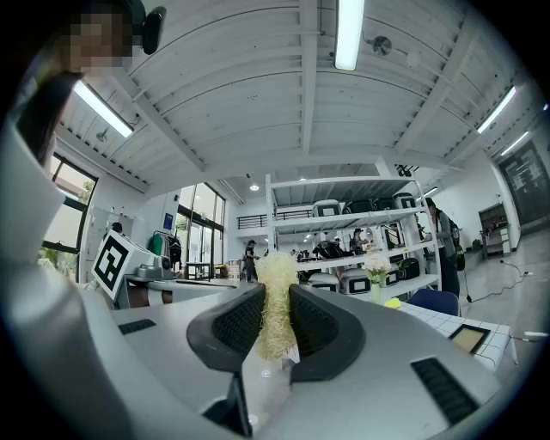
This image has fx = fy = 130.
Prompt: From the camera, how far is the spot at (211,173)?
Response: 7.4 feet

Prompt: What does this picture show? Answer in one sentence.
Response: A fisheye view from a gripper shows its black jaws holding a yellowish, fuzzy-looking object in a large white room with shelves and people in the background.

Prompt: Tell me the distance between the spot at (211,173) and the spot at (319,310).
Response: 9.0 feet

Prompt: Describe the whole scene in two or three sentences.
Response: The camera looks out over a grey gripper with black jaws into a bright indoor workspace with a white beamed ceiling and long ceiling lights. Tall windows are on the left, along with a black-and-white square marker, while a white rack filled with cases stands in the middle. Several people are around the room, and a table with a white grid-patterned cover is at the right.

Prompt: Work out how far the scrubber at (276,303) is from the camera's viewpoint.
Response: 0.3 feet

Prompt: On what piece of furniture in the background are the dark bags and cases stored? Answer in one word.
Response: Shelves

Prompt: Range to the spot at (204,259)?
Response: 16.0 feet

